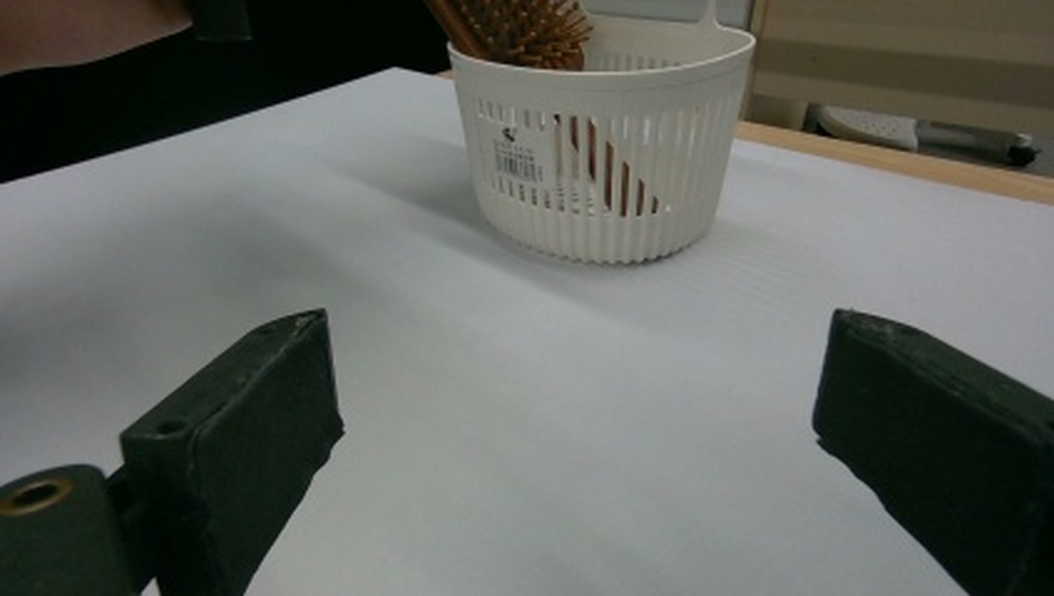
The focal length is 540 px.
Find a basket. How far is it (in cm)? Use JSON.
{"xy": [597, 142], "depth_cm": 24.6}
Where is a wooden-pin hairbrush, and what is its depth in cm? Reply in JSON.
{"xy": [528, 33], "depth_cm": 29.1}
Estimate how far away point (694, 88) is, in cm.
23.4
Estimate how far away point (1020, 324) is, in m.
0.235
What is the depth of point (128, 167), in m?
0.448
